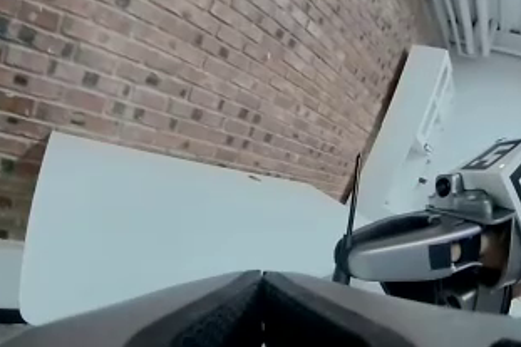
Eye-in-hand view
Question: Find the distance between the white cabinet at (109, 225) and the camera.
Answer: The white cabinet at (109, 225) appears at a camera distance of 0.378 meters.

